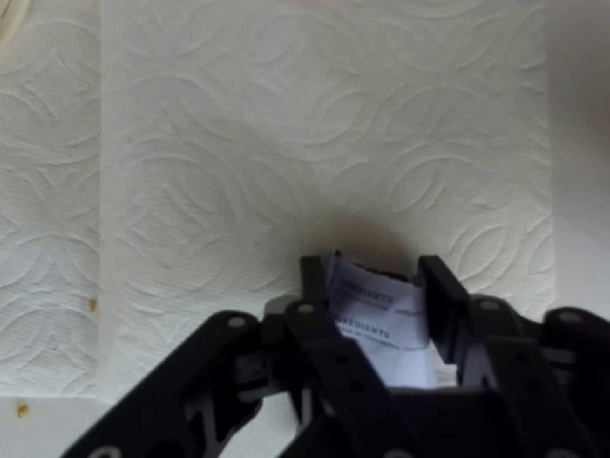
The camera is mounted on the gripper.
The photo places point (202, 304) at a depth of 17 cm.
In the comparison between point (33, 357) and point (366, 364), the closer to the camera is point (366, 364).
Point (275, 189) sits 17 cm from the camera.
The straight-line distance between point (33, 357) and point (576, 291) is 20 cm.
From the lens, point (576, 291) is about 18 cm away.
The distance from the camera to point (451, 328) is 14 cm.
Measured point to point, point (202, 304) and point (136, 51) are 10 cm apart.
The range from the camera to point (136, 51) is 17 cm.
